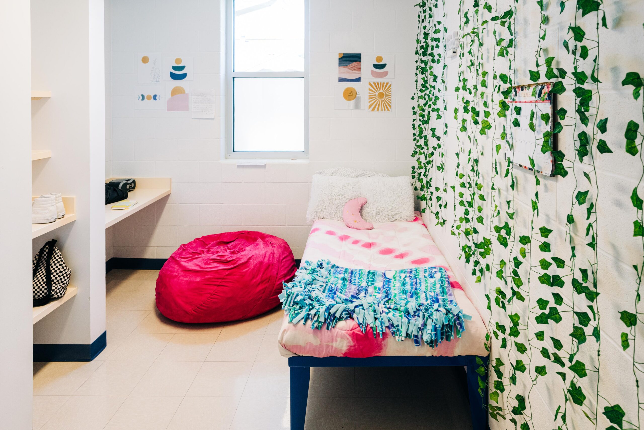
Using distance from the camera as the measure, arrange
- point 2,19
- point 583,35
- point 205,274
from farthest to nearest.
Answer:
point 205,274
point 2,19
point 583,35

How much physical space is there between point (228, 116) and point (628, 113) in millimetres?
3756

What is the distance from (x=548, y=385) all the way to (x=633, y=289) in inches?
23.0

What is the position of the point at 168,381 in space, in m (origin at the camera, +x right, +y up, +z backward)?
(-0.78, -0.85, -2.66)

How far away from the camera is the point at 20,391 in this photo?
2.01 meters

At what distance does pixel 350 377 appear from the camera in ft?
8.89

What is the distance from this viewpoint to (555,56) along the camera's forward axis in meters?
1.44

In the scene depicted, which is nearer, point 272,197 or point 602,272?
point 602,272

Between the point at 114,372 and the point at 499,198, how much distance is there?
2.11 metres

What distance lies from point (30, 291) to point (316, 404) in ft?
4.38

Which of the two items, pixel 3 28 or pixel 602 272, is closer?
pixel 602 272

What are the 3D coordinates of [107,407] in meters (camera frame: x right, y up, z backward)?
(-0.99, -0.89, -2.41)

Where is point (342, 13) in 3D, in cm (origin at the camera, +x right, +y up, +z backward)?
(17, 160, -417)

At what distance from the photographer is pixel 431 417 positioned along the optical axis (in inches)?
92.0

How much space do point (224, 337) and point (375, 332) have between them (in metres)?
1.38

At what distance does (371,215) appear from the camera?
12.7ft

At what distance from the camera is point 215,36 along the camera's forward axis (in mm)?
4207

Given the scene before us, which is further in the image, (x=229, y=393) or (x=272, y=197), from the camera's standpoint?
(x=272, y=197)

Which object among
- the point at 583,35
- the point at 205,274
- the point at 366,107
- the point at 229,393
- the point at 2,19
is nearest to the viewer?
the point at 583,35

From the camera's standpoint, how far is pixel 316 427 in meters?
2.27

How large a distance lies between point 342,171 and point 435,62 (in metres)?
1.21

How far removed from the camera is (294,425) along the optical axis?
214 cm

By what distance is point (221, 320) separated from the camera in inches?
132
